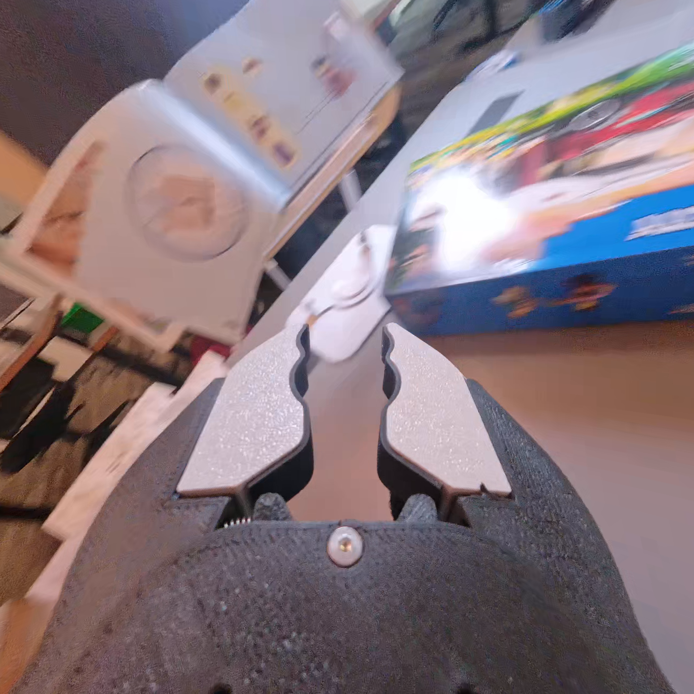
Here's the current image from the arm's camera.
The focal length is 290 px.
the camera and the white bag at <345, 300> more than 200 mm apart? True or false?
Answer:
True.
How far from the camera would you say pixel <27, 162> is?
Answer:
221 mm.
Is the distance from the camera to pixel <454, 487> greater than the distance to pixel <645, 135>? True or false?
Answer:
False.
Measure how far the white bag at <345, 300> and pixel <518, 350> are from each other.
Answer:
232 mm.
Camera-to-pixel <290, 301> range?
Answer:
509 mm.
Tell me the distance from the viewpoint to pixel <518, 350>.
Answer:
260 mm.
